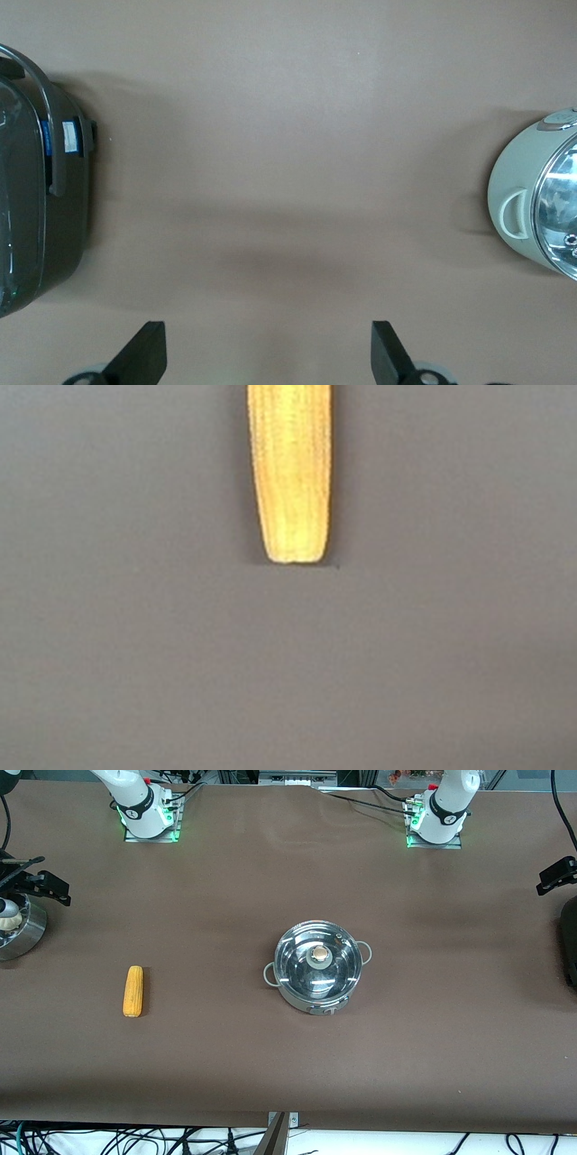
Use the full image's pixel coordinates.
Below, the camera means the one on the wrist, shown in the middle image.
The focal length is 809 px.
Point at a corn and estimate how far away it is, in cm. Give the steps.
Position in the image: (290, 435)
Opposite edges: (250, 435), (332, 435)
Span in pixels = 332 − 250 = 82 px
Actual span ≈ 4.9 cm
Distance from the camera = focal length × actual span / span in pixels = 809 × 4.9 / 82 = 48.3 cm
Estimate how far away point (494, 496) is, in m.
0.535
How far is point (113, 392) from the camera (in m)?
0.522
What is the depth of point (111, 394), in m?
0.522
